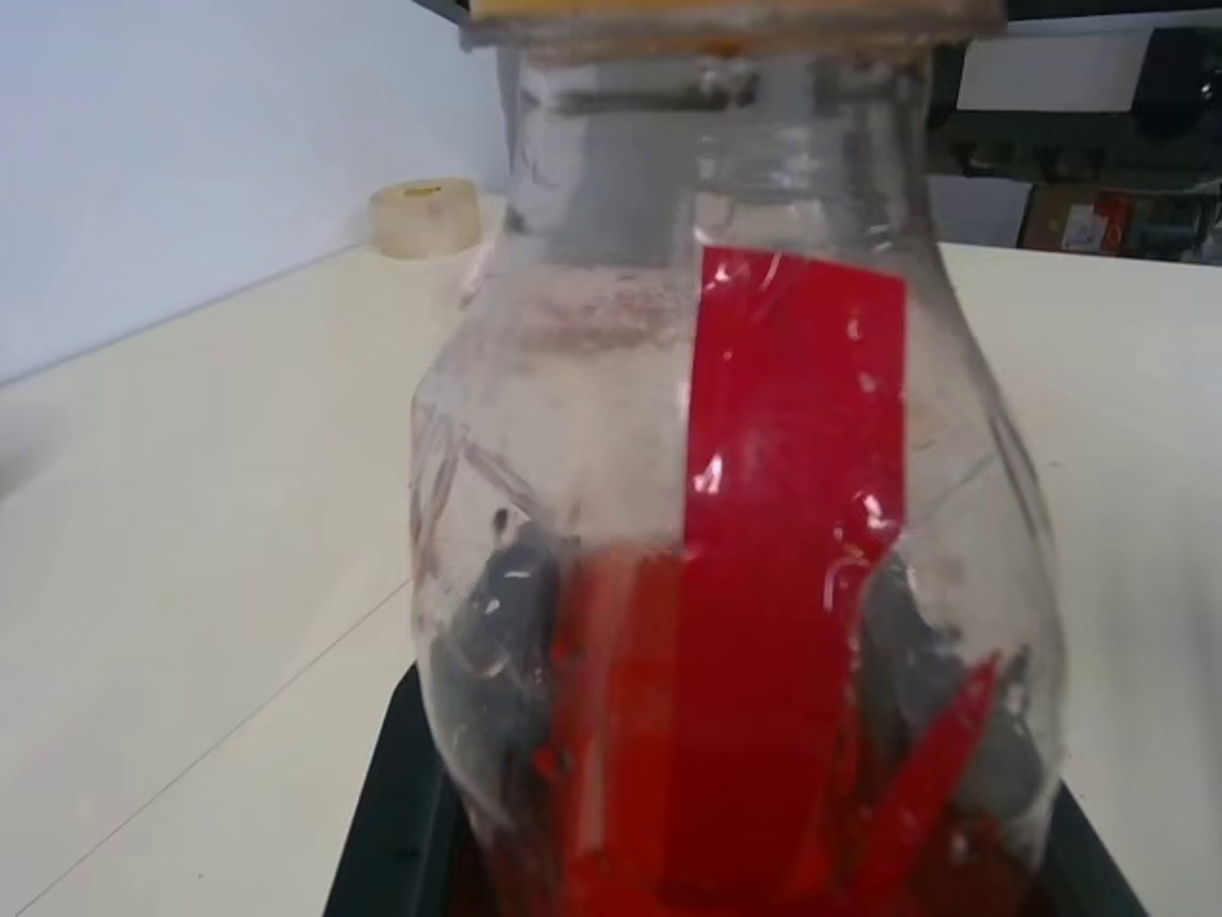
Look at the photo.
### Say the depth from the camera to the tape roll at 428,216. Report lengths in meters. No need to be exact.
0.69 m

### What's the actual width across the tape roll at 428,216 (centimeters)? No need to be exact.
10 cm

